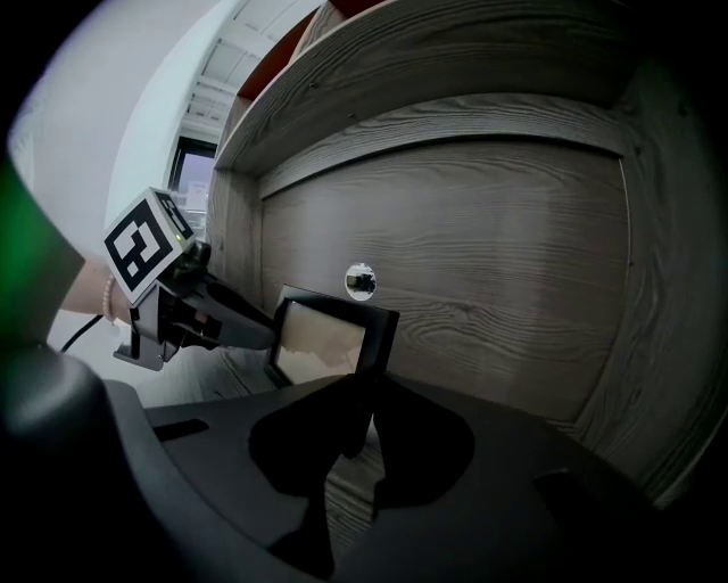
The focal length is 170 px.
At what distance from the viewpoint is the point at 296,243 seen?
0.301 meters

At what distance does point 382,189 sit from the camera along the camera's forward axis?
0.194 m

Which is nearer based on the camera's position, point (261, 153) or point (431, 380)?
point (431, 380)

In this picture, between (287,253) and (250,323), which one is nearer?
(250,323)

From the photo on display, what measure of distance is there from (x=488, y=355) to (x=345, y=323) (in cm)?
14.8

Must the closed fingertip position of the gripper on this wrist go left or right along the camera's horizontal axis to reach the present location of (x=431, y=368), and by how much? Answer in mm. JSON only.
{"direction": "right", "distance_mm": 83}

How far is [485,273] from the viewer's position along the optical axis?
145 mm

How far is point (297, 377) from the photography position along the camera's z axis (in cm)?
14.1

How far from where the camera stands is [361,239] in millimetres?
221

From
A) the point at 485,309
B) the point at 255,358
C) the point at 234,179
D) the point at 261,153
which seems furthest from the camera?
the point at 234,179

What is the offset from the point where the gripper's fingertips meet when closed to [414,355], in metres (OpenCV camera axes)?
(0.065, 0.026, 0.087)

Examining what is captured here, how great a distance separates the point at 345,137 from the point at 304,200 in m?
0.130

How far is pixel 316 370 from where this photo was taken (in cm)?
13.3

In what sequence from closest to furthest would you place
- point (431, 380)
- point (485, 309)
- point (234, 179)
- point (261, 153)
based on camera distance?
point (485, 309) → point (431, 380) → point (261, 153) → point (234, 179)

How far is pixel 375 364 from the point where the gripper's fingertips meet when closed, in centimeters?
1.4

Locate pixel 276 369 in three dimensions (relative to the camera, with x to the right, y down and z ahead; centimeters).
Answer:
(-9.2, 8.2, 15.5)

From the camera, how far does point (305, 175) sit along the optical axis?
0.252m

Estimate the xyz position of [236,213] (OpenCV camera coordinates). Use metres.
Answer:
(-0.296, -0.173, 0.316)

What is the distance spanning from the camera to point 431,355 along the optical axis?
0.182m

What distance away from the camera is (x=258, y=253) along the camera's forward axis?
383 mm

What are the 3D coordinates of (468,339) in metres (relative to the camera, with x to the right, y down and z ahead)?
(0.105, 0.052, 0.159)

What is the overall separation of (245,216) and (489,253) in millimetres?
467

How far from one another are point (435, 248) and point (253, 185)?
0.431 meters

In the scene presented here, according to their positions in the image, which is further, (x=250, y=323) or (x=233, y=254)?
(x=233, y=254)

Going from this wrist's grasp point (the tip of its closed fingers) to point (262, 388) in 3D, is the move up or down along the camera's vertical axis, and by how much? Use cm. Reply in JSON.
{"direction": "down", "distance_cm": 5.8}

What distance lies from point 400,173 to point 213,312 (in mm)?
247

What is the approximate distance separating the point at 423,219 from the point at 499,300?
0.371ft
